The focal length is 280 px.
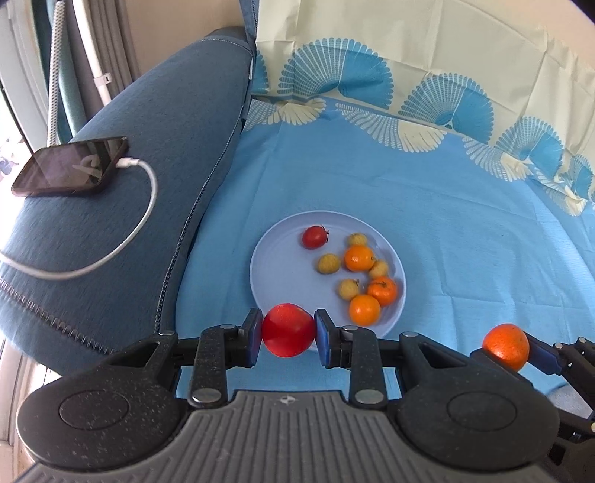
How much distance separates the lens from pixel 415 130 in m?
0.541

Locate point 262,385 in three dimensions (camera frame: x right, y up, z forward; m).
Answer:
(-0.030, -0.147, 0.273)

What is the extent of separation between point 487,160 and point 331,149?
0.398 metres

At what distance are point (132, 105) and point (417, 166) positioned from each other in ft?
1.666

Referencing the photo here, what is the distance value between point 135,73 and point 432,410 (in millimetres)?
1072

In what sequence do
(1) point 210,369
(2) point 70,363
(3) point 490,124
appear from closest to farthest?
(1) point 210,369
(2) point 70,363
(3) point 490,124

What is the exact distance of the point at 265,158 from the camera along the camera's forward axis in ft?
1.510

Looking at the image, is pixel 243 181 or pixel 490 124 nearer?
pixel 243 181

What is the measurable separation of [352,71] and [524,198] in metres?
0.497

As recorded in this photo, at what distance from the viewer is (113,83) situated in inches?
23.89

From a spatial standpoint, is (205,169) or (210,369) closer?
(210,369)

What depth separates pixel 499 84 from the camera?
438 mm

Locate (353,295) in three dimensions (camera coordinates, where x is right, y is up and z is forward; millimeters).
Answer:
(74, -54, 319)

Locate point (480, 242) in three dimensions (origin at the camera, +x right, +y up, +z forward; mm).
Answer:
(333, 12, 403)

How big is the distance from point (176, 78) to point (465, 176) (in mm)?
584

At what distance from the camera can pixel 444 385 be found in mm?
58

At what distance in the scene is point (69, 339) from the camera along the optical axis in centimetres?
15.9

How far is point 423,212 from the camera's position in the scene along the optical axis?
43.0 cm

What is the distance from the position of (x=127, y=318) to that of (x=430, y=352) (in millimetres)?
243

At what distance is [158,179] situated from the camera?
27.0cm

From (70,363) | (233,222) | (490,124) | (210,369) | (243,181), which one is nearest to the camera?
(210,369)

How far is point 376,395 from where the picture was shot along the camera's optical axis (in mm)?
60

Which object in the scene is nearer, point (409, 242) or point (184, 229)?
point (184, 229)
